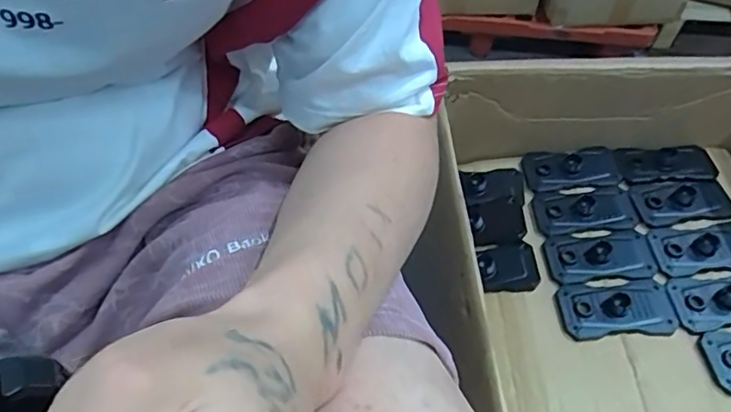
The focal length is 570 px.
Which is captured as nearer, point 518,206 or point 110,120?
point 110,120

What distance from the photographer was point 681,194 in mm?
662

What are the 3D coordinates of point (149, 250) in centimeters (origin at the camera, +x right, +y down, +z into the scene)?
(-13.8, 2.9, 36.5)

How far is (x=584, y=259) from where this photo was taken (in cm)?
61.2

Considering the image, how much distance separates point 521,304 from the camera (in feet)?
1.934

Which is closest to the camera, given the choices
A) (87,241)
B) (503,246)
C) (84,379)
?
(84,379)

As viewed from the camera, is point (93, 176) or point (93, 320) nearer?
point (93, 176)

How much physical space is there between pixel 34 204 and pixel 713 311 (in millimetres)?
607

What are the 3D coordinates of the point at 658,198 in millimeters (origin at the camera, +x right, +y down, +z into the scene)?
(340, -8, 664)

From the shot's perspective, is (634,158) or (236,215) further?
(634,158)

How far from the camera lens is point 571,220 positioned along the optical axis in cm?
64.7

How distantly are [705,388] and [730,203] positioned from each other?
9.22 inches

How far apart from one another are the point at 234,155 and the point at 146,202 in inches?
2.68

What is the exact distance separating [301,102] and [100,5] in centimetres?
12.5

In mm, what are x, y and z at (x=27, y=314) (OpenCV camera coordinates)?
(-215, 69, 364)

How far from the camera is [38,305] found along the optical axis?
364 millimetres

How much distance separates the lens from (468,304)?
1.524 feet

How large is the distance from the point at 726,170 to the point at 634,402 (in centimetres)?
34.6

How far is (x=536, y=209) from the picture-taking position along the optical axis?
0.670 meters

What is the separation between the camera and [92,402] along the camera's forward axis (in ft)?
0.417

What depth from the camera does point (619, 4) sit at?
4.507 ft

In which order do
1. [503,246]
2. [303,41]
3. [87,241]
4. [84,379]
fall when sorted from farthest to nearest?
[503,246]
[87,241]
[303,41]
[84,379]

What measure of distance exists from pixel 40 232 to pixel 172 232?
0.074 meters
